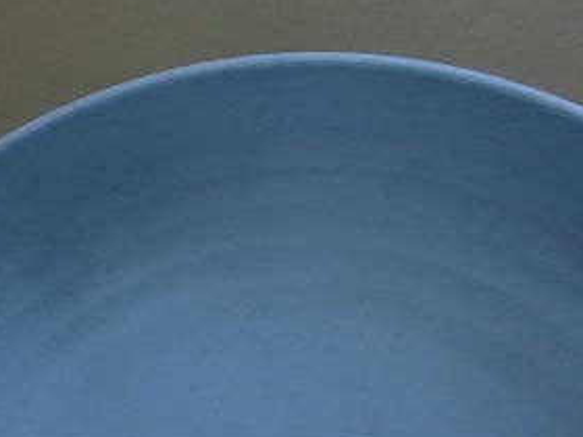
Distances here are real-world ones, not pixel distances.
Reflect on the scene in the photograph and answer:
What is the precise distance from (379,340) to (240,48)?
0.244ft

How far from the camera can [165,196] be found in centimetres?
19.3

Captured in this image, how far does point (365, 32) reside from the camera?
214 millimetres

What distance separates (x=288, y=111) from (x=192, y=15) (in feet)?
0.167

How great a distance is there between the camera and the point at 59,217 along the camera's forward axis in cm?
19.2

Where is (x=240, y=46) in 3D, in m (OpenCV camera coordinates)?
(-0.012, -0.039, 0.218)

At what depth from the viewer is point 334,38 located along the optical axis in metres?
0.215

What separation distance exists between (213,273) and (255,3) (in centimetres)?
6.7

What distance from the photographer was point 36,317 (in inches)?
7.67

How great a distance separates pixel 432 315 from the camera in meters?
0.188

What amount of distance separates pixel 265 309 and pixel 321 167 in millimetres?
31

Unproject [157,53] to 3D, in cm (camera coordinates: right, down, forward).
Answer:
(-3.1, -3.8, 22.1)

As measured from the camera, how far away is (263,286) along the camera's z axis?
19.4 centimetres

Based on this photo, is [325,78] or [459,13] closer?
[325,78]

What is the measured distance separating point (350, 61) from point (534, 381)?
0.069 meters

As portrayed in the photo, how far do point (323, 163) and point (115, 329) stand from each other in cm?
5.4

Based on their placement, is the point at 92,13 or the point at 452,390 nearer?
the point at 452,390

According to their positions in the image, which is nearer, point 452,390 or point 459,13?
point 452,390

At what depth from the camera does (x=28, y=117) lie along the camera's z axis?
222 millimetres

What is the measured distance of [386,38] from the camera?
21.3 centimetres

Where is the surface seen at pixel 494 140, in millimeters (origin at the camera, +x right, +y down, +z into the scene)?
(37, -15, 179)
